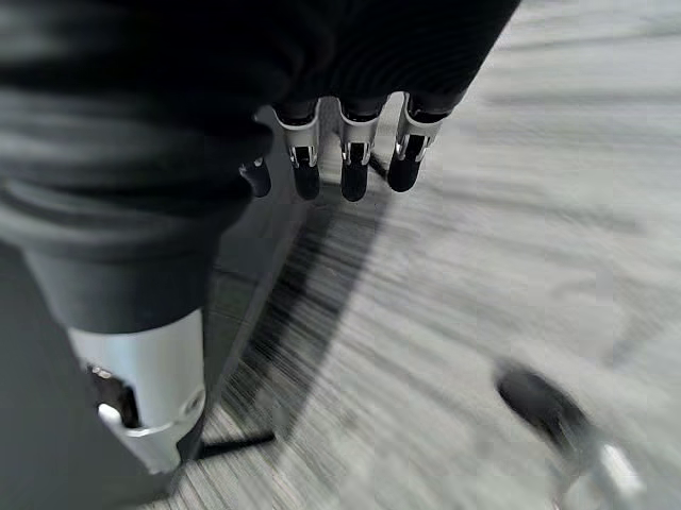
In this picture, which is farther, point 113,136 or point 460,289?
point 460,289

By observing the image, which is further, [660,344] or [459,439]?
[459,439]

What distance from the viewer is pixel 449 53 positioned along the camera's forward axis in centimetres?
6.9

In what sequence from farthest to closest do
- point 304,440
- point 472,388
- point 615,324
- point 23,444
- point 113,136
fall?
point 304,440, point 472,388, point 615,324, point 23,444, point 113,136

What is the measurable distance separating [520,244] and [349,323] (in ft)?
1.306

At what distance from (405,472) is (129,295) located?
68.9cm

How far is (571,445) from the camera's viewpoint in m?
0.480

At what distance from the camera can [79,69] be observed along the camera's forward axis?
0.041 metres

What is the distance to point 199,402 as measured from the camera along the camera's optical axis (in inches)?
3.57

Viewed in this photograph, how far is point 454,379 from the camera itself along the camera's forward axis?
611mm

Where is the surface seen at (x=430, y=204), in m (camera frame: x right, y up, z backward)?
(0.242, 0.153, -0.768)

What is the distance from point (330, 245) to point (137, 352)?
0.878m

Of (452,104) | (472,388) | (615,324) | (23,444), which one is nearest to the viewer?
(452,104)

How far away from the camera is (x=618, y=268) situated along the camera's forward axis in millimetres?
515

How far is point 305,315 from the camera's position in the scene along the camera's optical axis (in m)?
0.920

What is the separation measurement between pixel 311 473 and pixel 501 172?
30.10 inches

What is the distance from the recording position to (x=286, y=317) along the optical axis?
968 millimetres

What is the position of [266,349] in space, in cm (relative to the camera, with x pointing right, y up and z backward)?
(-17.3, -23.1, -98.1)

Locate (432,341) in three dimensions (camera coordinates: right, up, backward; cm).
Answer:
(21.3, -14.1, -66.0)

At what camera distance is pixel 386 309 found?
29.62 inches

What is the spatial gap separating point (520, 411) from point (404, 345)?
228 mm

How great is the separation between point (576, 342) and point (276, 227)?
0.506m

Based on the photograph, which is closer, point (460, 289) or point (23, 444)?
point (23, 444)
